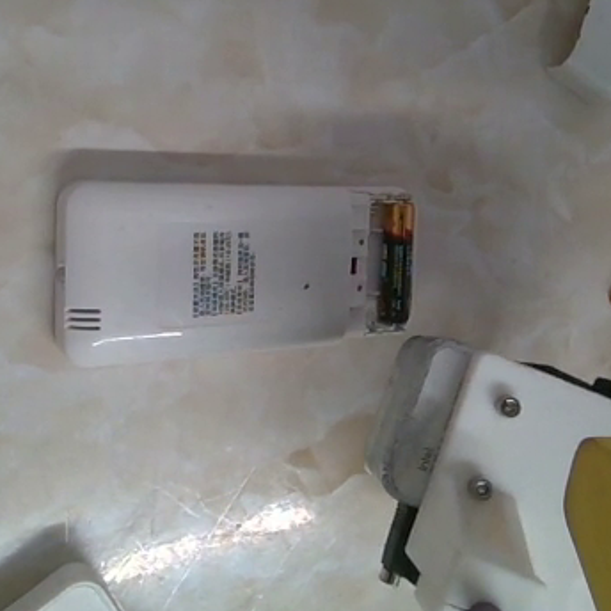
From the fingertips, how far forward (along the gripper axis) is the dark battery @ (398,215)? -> The dark battery @ (398,215): 0.153 m.
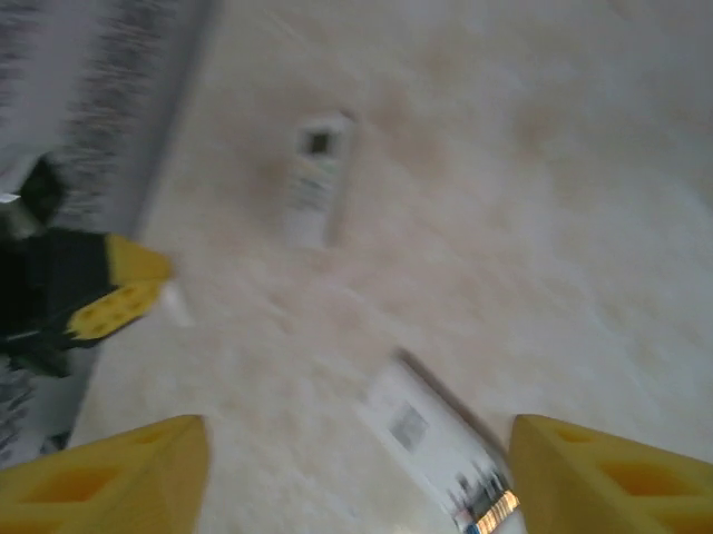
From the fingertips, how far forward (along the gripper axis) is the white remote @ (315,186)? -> The white remote @ (315,186): 0.335 m.
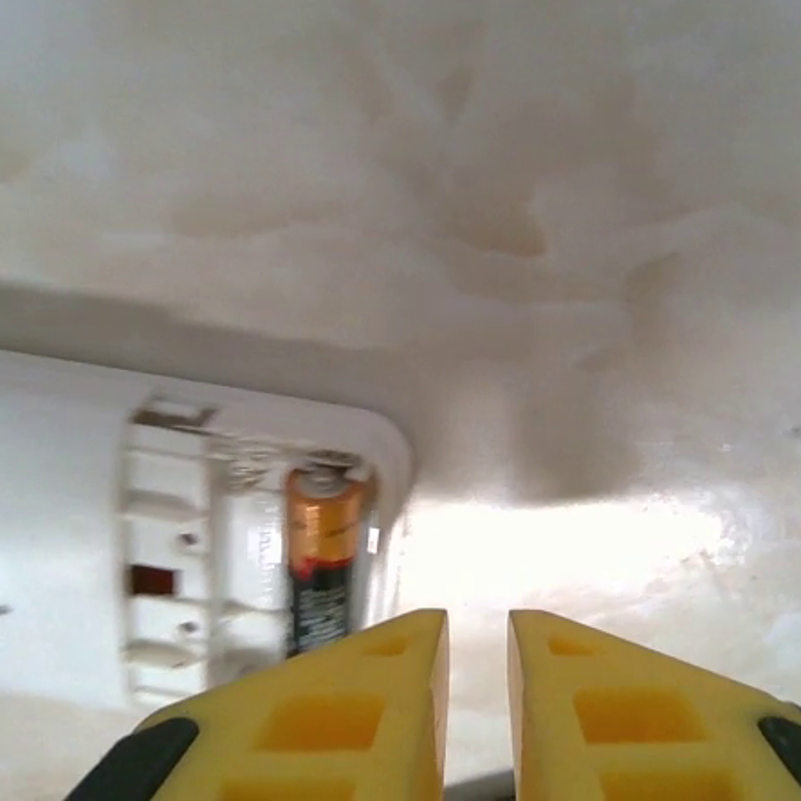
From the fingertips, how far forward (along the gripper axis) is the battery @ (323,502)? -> The battery @ (323,502): 0.009 m.
